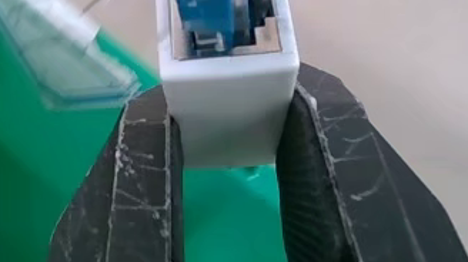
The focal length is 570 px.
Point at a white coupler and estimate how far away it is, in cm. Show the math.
Pixel: (229, 96)
Opposite edges: (158, 66), (297, 51)
Span in the image = sqrt((297 - 158)^2 + (66 - 51)^2) = 140 px
Actual span ≈ 1.9 cm
Depth = focal length * actual span / span in the image = 570 * 1.9 / 140 = 7.7 cm
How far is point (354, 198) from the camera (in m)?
0.063
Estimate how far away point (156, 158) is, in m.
0.073
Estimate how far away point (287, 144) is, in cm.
8.4
